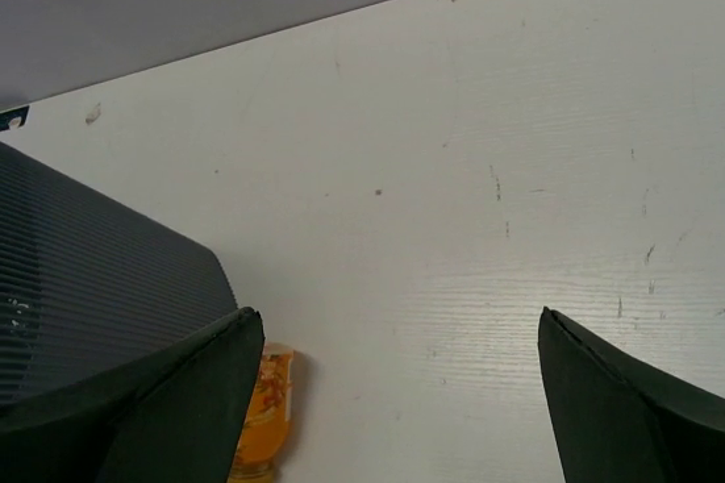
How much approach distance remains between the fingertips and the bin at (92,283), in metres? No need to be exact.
0.12 m
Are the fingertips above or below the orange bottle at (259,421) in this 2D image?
Above
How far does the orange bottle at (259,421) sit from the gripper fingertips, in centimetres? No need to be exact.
29 cm
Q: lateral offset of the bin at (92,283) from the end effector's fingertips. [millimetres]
Left by 213 mm
